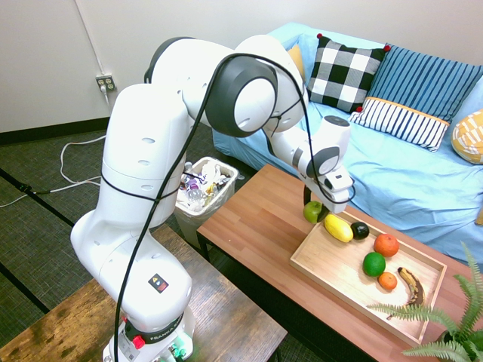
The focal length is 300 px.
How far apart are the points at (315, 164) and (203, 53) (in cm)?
40.7
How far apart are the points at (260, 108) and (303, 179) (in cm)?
60.6
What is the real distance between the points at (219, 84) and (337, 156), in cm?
46.1
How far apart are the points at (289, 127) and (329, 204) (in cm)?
37.0
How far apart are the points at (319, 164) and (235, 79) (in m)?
0.412
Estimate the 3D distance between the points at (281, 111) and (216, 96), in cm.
17.5
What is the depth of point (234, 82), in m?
0.354
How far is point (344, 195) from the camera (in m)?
0.810
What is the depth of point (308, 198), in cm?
96.5
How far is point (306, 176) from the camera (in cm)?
92.7
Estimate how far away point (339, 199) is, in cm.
80.7
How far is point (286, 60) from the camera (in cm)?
45.4
